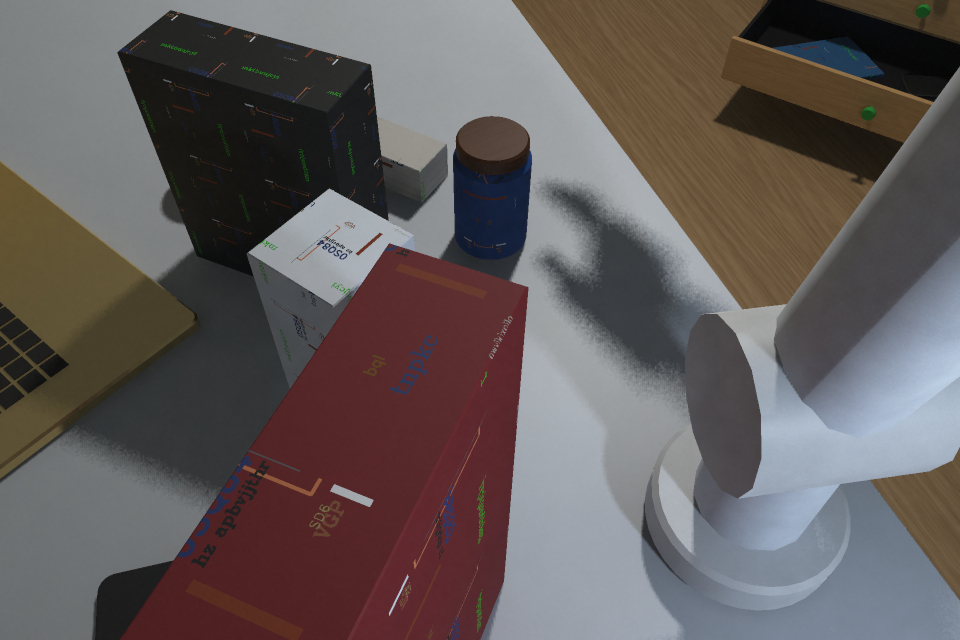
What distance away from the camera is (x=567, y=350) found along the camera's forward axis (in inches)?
25.72

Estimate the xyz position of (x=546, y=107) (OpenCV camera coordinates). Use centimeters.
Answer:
(7.1, -22.7, 85.5)

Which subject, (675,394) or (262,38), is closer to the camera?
(262,38)

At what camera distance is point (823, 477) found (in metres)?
0.40

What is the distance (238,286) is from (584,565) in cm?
37.4

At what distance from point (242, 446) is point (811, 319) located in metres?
0.41

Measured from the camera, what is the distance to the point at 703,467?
0.52 metres

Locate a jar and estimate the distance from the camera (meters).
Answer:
[491,187], 0.641 meters

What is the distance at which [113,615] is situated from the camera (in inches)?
20.05

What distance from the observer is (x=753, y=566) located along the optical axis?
505 millimetres

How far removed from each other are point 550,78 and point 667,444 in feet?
1.59

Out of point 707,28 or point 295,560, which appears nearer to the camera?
point 295,560

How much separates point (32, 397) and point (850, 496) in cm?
61.1

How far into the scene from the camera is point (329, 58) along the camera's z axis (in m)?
0.55

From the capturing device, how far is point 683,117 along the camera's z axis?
1.91 metres

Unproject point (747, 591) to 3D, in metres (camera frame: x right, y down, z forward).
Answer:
(0.167, 0.169, 0.498)

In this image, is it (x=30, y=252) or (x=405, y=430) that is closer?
(x=405, y=430)

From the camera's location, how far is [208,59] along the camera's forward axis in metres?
0.55
